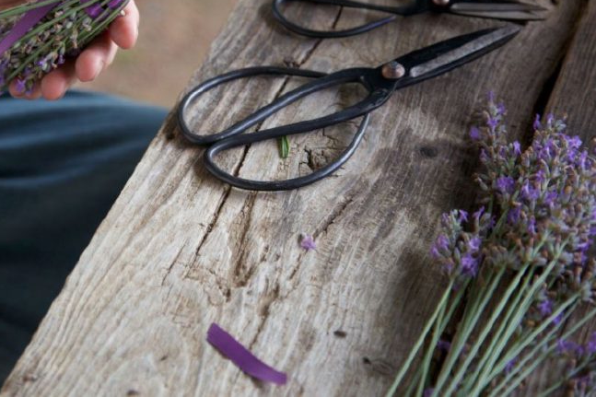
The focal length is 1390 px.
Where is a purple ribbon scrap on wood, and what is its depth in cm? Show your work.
Location: (243, 356)
Opposite edges: (208, 331), (283, 384)
Apparent span = sqrt((283 - 208)^2 + (384 - 331)^2) = 92 px
Real span ≈ 4.1 cm
Distance = focal length * real span / apparent span = 1390 * 4.1 / 92 = 61.9 cm
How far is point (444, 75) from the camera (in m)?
0.737
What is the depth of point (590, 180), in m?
0.632
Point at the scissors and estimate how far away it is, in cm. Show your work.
Location: (320, 82)
Opposite edges: (198, 145), (518, 31)
Apparent span = sqrt((518 - 198)^2 + (145 - 31)^2) = 340 px
Real span ≈ 17.6 cm
Distance = focal length * real span / apparent span = 1390 * 17.6 / 340 = 72.0 cm
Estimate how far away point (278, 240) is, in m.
0.659
